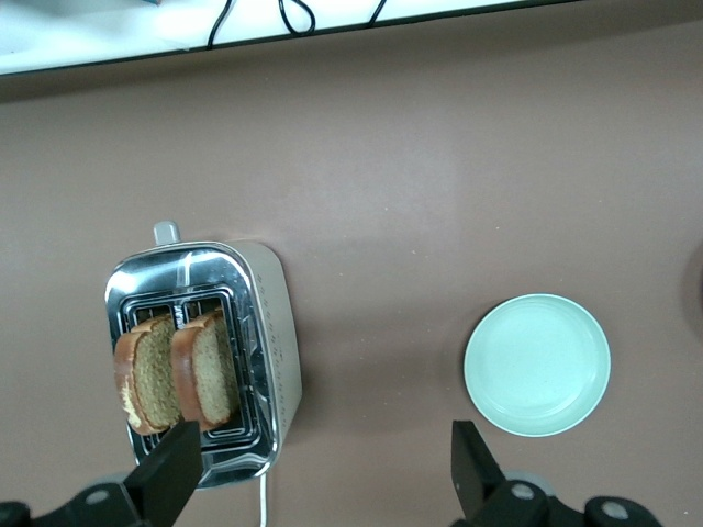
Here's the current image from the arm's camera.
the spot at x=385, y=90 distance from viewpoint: 0.58 metres
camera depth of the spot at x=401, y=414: 0.61 metres
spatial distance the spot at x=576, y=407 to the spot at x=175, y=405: 0.52 metres
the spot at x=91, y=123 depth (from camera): 0.59 metres
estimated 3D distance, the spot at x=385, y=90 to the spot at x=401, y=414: 0.45 metres
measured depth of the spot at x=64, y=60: 0.59 metres
